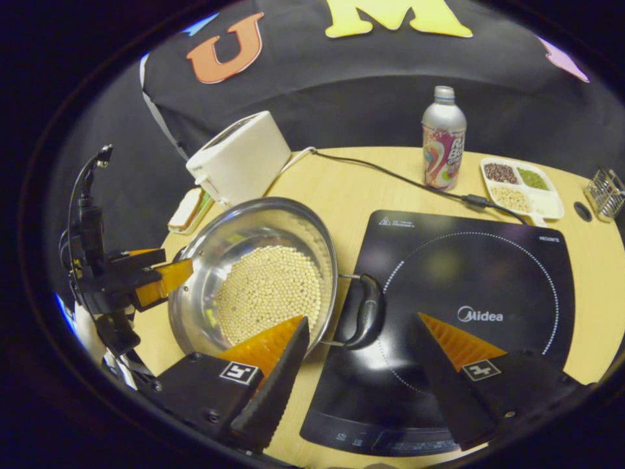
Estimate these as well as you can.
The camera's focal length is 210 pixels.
Less than 40 cm between the lens and the spot at pixel <397, 315>?
Options: Yes | No
Yes
Depth to the spot at pixel <434, 125>, please.
Options: 21.4 cm | 42.7 cm | 10.7 cm
21.4 cm
How far does the spot at pixel <177, 219> lie from the point of view of this shot?
Options: 51.6 cm | 72.7 cm
51.6 cm
What's the camera's distance to the spot at pixel <428, 139>?
Options: 75.0 cm | 42.8 cm | 14.0 cm | 24.5 cm
24.5 cm
Is the distance from the camera to the spot at pixel <499, 268> greater than the distance to the spot at pixel <202, 251>?
Options: No | Yes
No
What's the straight distance from the spot at pixel <202, 251> over to the spot at pixel <428, 139>?
Options: 87.1 cm | 40.0 cm | 18.4 cm | 8.5 cm
40.0 cm
